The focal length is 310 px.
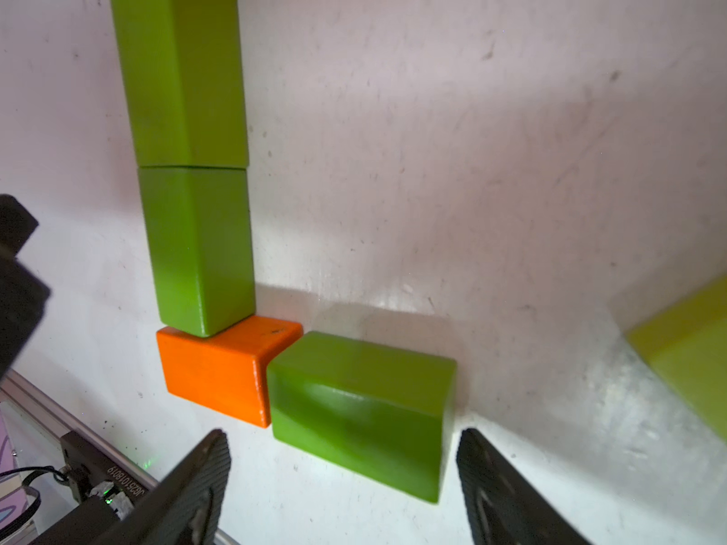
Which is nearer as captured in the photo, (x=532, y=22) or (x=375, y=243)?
(x=532, y=22)

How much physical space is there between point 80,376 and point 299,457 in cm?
22.6

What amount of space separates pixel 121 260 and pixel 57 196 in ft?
0.246

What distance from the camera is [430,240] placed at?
10.3cm

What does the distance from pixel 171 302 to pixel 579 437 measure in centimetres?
15.6

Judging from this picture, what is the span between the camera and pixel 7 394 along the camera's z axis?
353 millimetres

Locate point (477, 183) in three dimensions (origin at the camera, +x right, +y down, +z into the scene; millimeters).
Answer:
(34, -25, 93)

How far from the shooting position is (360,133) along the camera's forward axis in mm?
103

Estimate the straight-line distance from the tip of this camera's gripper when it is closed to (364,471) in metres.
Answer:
0.012

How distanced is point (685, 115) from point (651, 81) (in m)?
0.010

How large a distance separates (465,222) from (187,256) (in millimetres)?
103

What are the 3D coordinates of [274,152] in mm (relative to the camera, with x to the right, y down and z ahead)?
(-36, -44, 119)

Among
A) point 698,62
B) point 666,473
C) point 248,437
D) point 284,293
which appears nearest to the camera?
point 698,62

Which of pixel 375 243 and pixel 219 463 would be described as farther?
pixel 375 243

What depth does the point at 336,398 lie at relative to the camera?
0.326 ft

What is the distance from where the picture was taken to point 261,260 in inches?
5.34

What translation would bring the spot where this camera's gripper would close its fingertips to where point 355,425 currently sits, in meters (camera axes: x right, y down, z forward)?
(0.001, -0.005, 0.003)

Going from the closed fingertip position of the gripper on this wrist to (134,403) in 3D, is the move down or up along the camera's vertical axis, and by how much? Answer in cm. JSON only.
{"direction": "down", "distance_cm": 3.9}

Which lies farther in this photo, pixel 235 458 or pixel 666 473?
pixel 235 458

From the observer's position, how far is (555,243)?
0.292 feet

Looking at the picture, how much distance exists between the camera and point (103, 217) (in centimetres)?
17.8

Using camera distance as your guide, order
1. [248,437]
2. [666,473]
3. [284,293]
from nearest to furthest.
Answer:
1. [666,473]
2. [284,293]
3. [248,437]

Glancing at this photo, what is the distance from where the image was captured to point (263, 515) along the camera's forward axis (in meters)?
0.180

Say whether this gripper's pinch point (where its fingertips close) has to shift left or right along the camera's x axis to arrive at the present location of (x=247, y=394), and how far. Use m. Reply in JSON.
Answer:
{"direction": "left", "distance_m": 0.041}

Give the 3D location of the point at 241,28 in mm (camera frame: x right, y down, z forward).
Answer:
(-46, -86, 113)

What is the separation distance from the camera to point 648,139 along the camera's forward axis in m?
0.076
